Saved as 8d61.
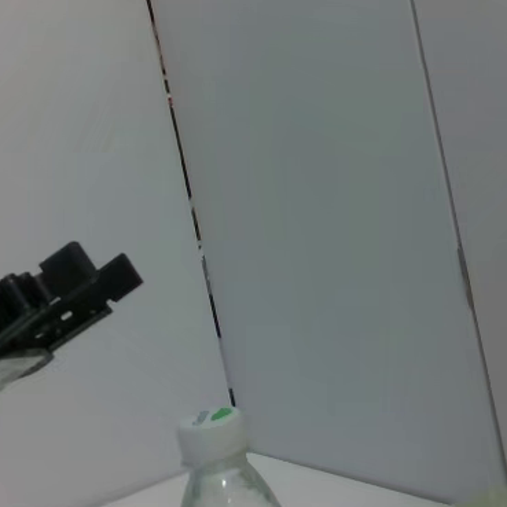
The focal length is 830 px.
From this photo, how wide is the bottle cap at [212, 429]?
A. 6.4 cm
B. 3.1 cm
B
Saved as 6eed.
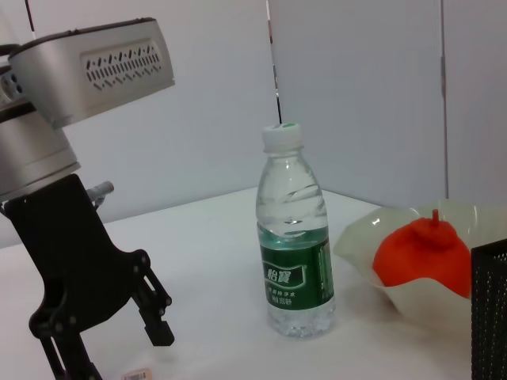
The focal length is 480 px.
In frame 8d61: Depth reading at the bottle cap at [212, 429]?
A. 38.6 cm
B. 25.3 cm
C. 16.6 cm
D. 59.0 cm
A
